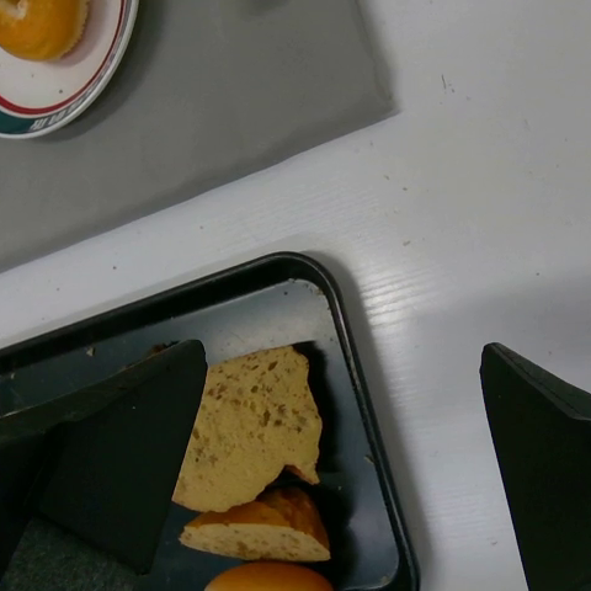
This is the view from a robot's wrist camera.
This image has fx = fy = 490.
- What's the distance from the claw tips to the plate at pixel 10,97, in metres?
- 0.387 metres
- Relative to the hand, does the slice at pixel 278,526 fall on the left or right?
- left
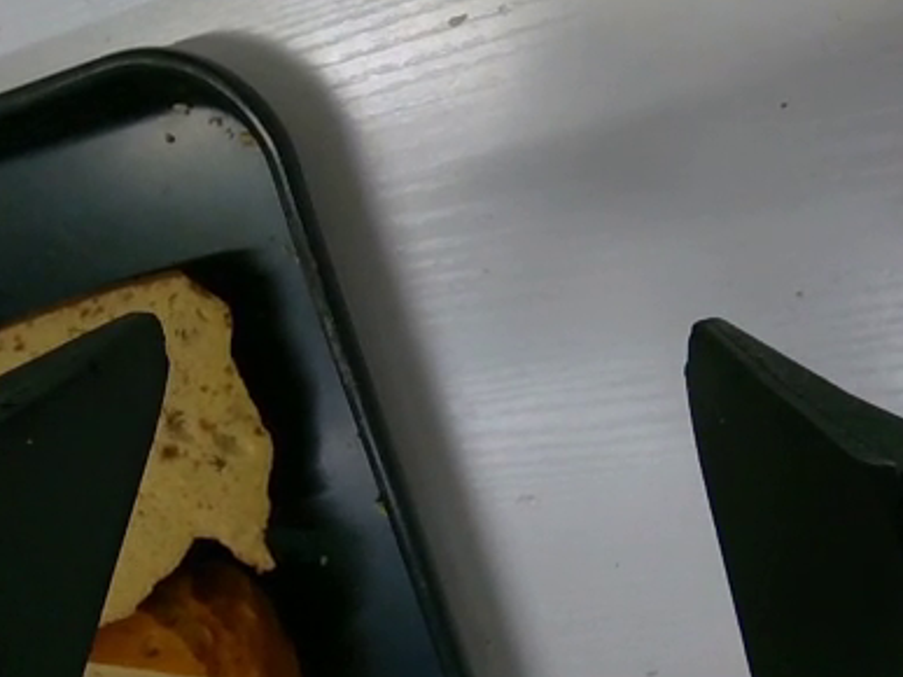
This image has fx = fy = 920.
- What's the distance from the claw tips to the slice at pixel 206,640, in metres?
- 0.148 metres
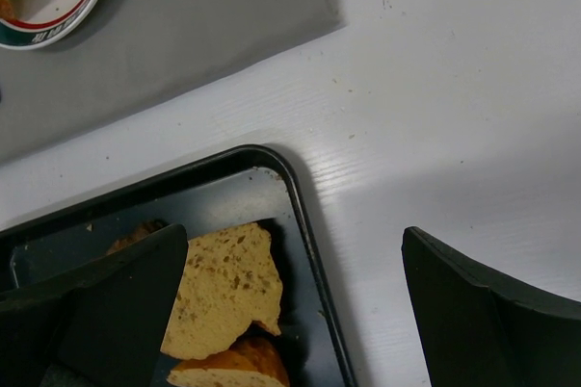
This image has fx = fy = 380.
- What's the distance from the claw tips to the plate at pixel 51,7, in metres?
- 0.345 metres
